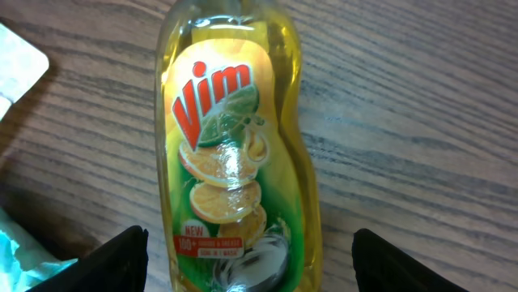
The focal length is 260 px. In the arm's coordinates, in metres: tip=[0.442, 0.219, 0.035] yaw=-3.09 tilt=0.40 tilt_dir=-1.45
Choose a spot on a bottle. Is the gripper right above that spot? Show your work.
Bottle: pixel (238, 182)
Going straight down, the gripper lands at: (256, 241)
Offset right in the image ≈ -0.006 m
Offset up in the image ≈ 0.021 m
Image right, in the arm's axes = (cos(yaw), sin(yaw)) = (cos(-3.09), sin(-3.09)) = (-0.999, -0.052)
Image up, in the arm's axes = (-sin(yaw), cos(yaw)) = (0.052, -0.999)
Move = offset right × image right + offset up × image up = -0.006 × (-0.999, -0.052) + 0.021 × (0.052, -0.999) = (0.007, -0.021) m
New position = tip + move = (0.442, 0.219) + (0.007, -0.021) = (0.449, 0.198) m
Distance to move = √(0.007² + (-0.021)²) = 0.022 m
Lined up (within 0.02 m)? 0.022 ≥ 0.02, so no
